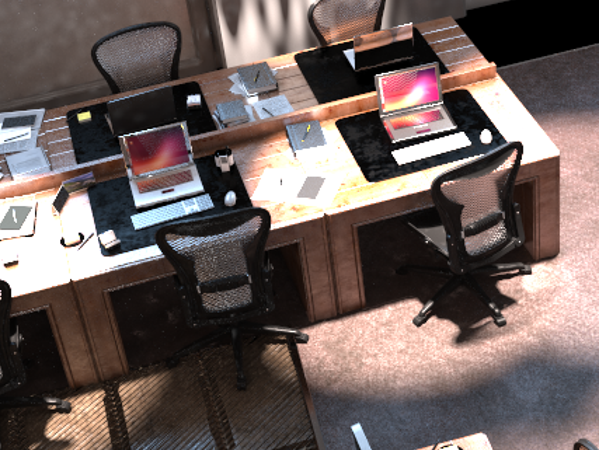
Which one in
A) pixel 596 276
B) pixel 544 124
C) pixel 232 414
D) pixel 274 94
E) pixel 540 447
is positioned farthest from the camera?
pixel 544 124

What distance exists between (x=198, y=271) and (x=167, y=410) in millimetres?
807

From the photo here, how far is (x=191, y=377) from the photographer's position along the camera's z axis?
6.89 m

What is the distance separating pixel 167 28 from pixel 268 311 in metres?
2.28

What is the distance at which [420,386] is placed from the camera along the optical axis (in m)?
6.63

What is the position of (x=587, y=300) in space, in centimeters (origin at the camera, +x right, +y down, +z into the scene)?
(161, 42, 698)

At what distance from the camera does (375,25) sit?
27.0 feet

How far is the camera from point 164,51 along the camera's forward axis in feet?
26.3

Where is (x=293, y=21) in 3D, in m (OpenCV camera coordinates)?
(-0.04, -1.49, 9.05)

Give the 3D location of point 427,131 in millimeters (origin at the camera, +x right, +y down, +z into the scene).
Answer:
(737, -542, 7137)

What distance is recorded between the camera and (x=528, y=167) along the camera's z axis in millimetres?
6872

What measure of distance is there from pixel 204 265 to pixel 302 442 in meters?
1.03

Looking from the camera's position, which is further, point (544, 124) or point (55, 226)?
point (544, 124)

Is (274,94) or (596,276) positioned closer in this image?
(596,276)

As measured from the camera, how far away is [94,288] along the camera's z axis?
21.6ft

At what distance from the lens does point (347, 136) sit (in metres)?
7.22

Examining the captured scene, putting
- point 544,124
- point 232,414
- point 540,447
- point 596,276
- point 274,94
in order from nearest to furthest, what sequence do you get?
point 540,447 < point 232,414 < point 596,276 < point 274,94 < point 544,124

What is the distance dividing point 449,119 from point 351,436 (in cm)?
195

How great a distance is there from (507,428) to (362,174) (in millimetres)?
1591

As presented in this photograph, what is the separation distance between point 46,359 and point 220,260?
1.37 m

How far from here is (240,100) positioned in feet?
24.6

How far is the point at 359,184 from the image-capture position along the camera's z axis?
6851 millimetres

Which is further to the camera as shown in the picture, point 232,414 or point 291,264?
point 291,264
